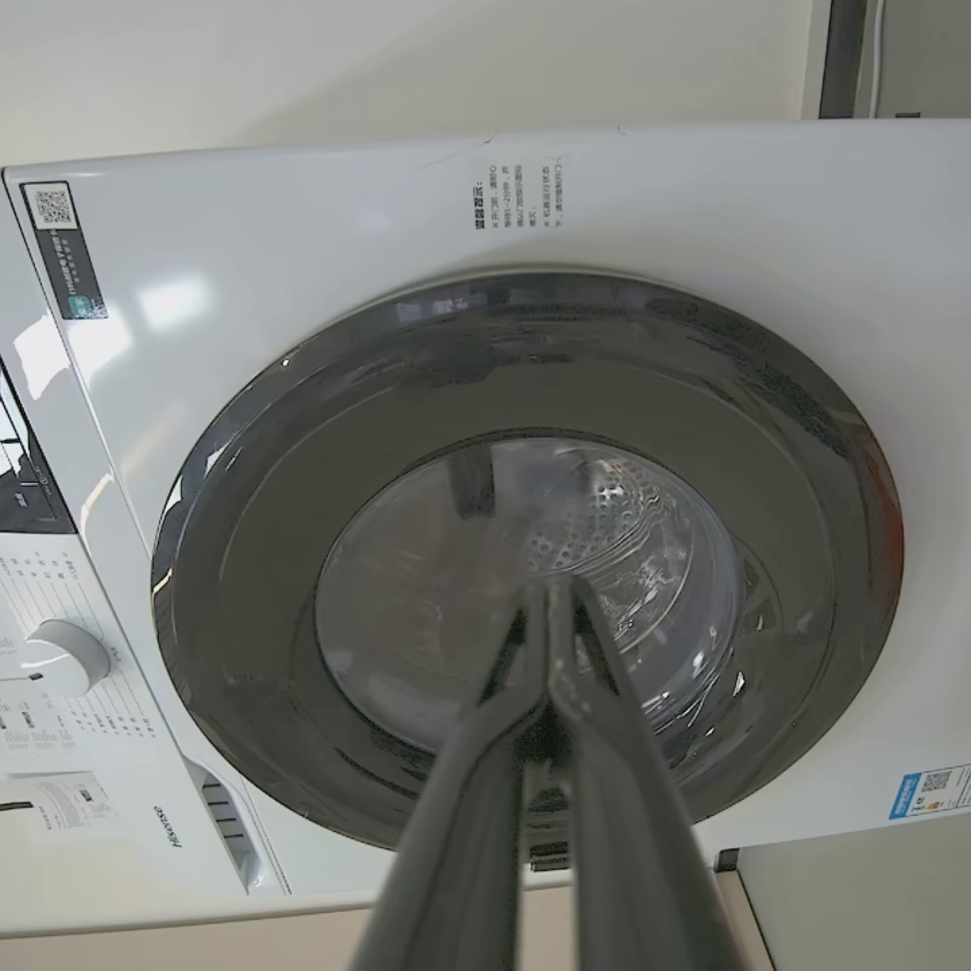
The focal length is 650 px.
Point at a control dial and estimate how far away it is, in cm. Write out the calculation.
Pixel: (65, 656)
Edge pixels: (32, 630), (98, 682)
Span in the image = √((98 − 32)² + (682 − 630)²) = 84 px
Real span ≈ 5.2 cm
Depth = focal length × real span / span in the image = 650 × 5.2 / 84 = 40.2 cm
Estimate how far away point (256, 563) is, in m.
0.36
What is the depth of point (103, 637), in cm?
42.2
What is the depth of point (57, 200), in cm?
29.6
